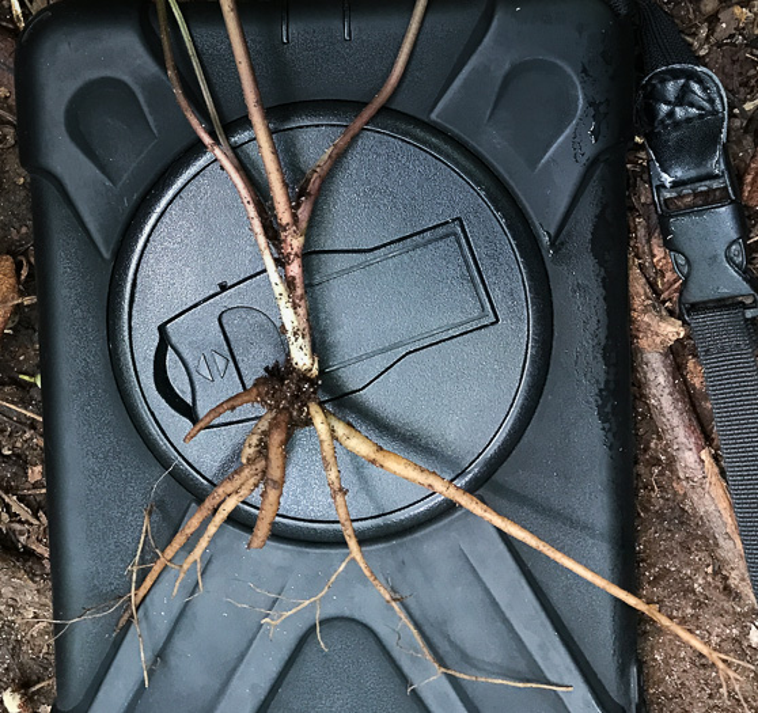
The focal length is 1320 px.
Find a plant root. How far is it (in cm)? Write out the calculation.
Location: (370, 573)
Edges: (310, 405), (481, 682)
Size in pixels = sqrt((481 - 310)**2 + (682 - 405)**2) = 326 px
Physical size ~ 9.6 cm
Depth = focal length * physical size / size in pixels = 1320 * 9.6 / 326 = 38.9 cm
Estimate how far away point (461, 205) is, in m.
0.41
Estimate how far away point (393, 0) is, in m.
0.40
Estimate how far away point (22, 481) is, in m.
0.47
